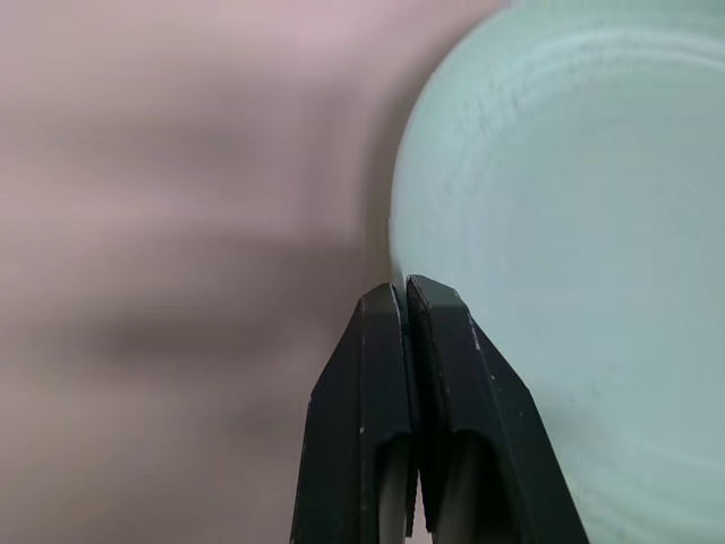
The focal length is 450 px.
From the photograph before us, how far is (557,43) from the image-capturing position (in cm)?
14.4

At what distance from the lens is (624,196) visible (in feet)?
0.459

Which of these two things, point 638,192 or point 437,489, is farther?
point 638,192

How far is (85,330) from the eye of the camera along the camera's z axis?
10.4 centimetres

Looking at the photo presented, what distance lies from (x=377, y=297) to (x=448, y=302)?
14 mm

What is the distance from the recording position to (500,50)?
139 mm

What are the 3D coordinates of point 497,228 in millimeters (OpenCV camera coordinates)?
(41, -13, 129)

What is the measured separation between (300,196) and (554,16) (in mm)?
103

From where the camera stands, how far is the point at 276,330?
0.111 meters

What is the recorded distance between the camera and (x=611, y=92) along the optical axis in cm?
14.9

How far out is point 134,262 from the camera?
111mm

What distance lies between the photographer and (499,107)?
5.41 inches

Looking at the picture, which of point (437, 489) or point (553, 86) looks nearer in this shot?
point (437, 489)

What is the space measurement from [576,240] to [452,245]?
0.039 metres

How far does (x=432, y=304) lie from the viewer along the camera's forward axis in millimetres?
79

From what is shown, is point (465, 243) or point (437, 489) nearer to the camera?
point (437, 489)

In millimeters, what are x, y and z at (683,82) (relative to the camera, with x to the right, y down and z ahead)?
(116, -67, 156)

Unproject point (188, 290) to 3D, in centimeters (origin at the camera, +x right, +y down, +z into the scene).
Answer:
(-4.2, 0.5, 11.1)

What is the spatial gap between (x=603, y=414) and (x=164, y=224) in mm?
127

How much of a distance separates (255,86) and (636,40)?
130mm

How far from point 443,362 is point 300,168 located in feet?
0.265
